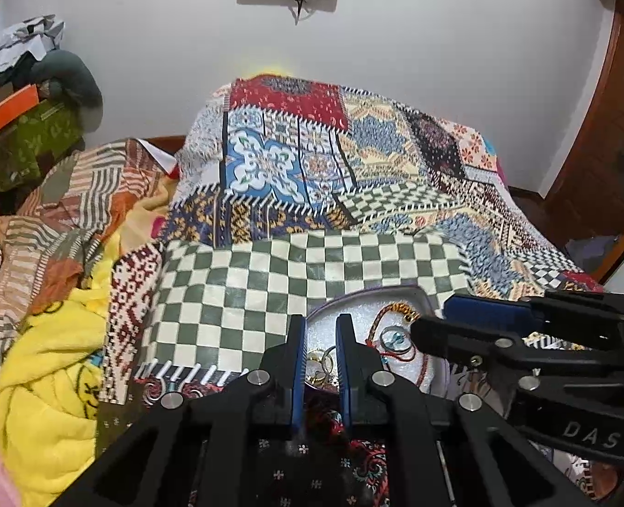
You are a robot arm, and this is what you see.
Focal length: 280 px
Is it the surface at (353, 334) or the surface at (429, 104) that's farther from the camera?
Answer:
The surface at (429, 104).
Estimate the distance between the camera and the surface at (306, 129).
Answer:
474 millimetres.
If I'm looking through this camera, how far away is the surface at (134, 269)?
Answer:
227 millimetres.
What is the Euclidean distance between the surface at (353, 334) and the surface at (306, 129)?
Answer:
449 millimetres.
